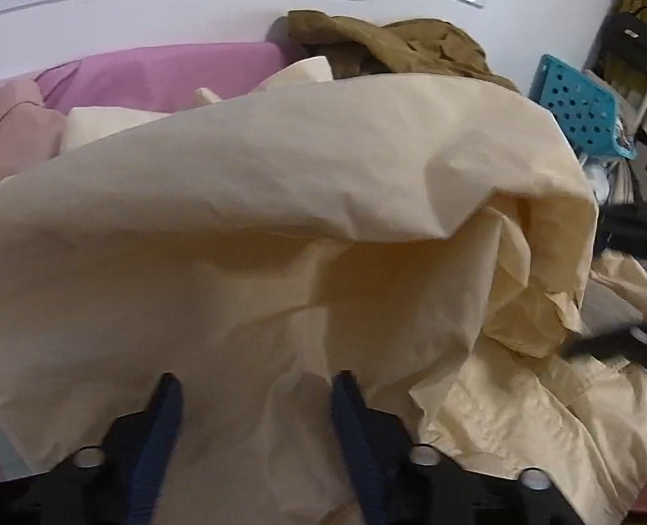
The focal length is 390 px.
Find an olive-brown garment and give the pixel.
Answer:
(408,45)

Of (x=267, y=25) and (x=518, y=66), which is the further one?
(x=518, y=66)

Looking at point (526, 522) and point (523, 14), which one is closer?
point (526, 522)

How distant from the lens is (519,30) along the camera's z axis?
64.3 cm

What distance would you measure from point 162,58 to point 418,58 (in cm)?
28.1

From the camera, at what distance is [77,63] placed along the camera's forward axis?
0.964 feet

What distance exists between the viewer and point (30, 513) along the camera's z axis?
0.050 m

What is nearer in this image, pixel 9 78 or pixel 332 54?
pixel 9 78

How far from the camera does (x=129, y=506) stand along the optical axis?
5.7 cm

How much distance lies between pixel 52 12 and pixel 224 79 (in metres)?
0.205

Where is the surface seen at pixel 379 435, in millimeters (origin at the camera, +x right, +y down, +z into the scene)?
(14, 40, 86)

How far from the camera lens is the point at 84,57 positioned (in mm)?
299

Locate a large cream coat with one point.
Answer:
(229, 229)

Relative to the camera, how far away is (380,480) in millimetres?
73

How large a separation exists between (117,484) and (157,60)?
399 millimetres

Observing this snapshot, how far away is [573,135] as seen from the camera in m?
0.759

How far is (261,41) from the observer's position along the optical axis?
1.347ft

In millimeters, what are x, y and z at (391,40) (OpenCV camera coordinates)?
(90, -262, 412)

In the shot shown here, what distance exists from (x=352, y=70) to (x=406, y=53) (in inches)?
2.68
